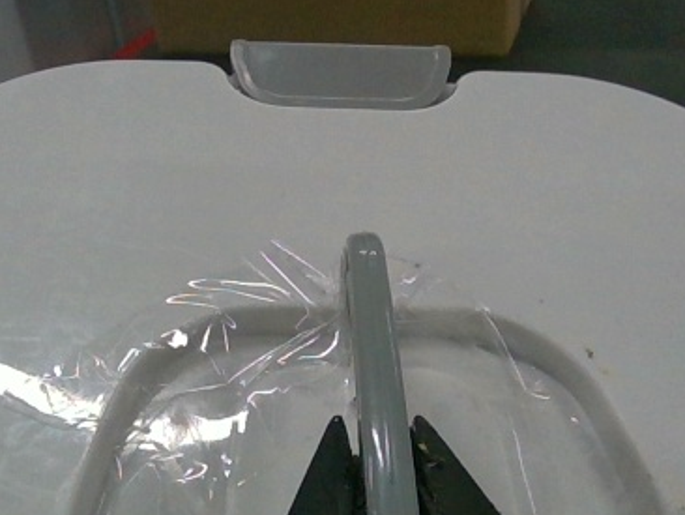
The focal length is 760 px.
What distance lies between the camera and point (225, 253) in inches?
6.43

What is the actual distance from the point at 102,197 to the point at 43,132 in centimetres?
3.5

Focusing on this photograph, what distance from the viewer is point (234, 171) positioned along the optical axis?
18.4 cm

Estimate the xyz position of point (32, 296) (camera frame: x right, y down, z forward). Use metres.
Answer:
(-0.065, 0.008, 0.155)

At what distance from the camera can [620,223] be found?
6.83 inches

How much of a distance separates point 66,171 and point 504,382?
117mm

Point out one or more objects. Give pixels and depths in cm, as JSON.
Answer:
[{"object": "grey latch", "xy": [371, 375], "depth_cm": 9.5}]

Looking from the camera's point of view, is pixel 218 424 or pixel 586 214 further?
pixel 586 214

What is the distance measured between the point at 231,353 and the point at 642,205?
0.102 meters

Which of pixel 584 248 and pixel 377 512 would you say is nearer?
pixel 377 512

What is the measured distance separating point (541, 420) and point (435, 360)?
2.2 cm

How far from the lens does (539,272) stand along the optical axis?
0.161 meters

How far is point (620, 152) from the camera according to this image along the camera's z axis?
0.192 meters

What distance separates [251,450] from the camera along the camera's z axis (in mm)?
130

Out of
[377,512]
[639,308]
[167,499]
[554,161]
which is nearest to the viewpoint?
[377,512]

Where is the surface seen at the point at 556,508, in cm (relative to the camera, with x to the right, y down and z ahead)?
(3.5, 4.1, 12.4)

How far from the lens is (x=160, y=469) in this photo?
12.8 cm

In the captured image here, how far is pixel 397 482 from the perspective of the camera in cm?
8.1
